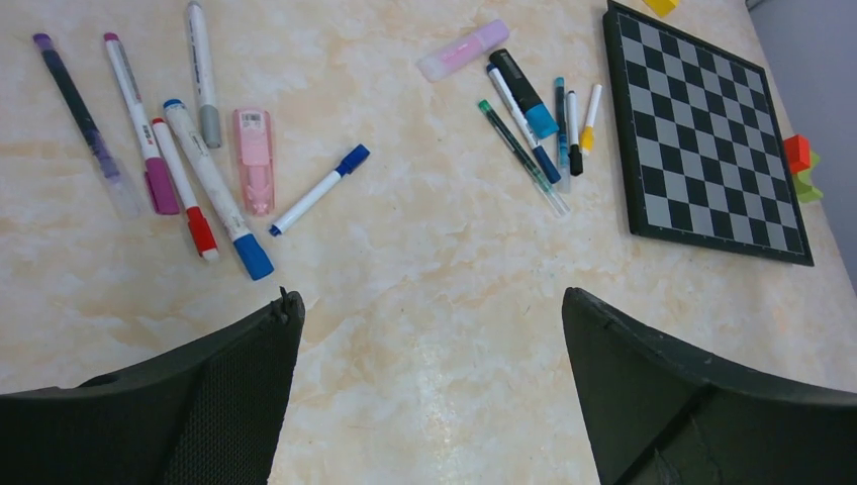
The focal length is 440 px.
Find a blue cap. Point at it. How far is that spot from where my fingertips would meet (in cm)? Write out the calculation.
Where the fingertips would meet: pixel (435, 299), depth: about 14.9 cm
Blue cap: pixel (251, 253), depth: about 30.5 cm
Forward = object depth - fingertip depth = 30.5 - 14.9 = 15.6 cm
Right of the fingertips: about -12.9 cm
Down from the fingertips: about -1.2 cm
Total distance = sqrt(forward^2 + right^2 + down^2) = sqrt(15.6^2 + (-12.9)^2 + (-1.2)^2) = 20.3 cm
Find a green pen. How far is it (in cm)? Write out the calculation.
Location: (561, 209)
Opposite edges: (482, 100), (564, 214)
Apparent size = sqrt((564 - 482)^2 + (214 - 100)^2) = 140 px
Physical size: about 14.3 cm
Depth = focal length * physical size / apparent size = 440 * 14.3 / 140 = 44.9 cm
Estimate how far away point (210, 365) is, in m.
0.086
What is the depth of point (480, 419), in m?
0.354
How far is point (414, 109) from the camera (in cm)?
41.0
